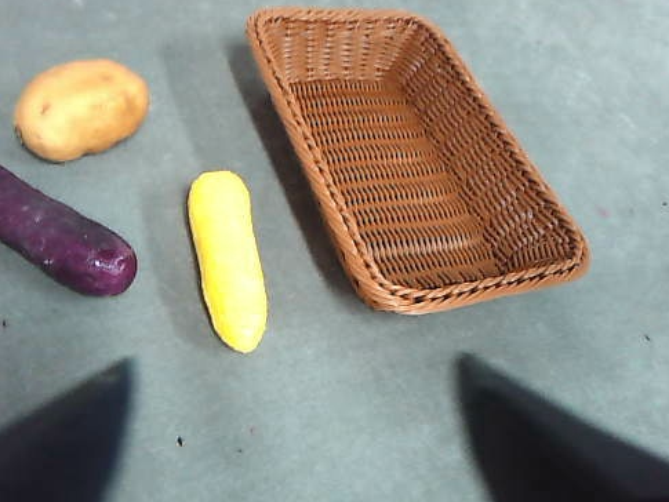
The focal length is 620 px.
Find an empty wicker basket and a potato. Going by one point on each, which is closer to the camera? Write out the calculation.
Empty wicker basket: pixel (542, 224), depth ~ 47.5 cm
Potato: pixel (82, 106), depth ~ 41.7 cm
Compare the depths: 41.7 < 47.5
Closer to the camera: potato
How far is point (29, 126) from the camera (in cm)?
41.3
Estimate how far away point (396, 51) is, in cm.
59.0
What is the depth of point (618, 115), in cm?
69.9
